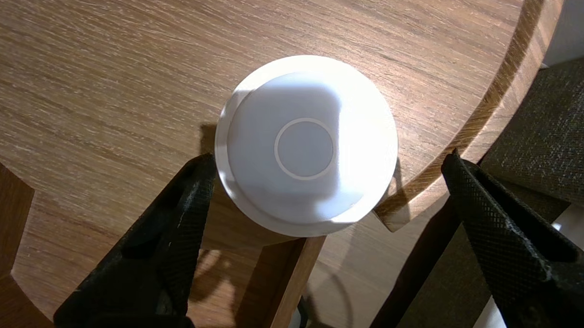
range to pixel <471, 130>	0.180m
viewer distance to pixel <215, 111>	0.187m
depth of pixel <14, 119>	0.192m
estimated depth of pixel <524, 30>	0.175m
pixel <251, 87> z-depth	0.131m
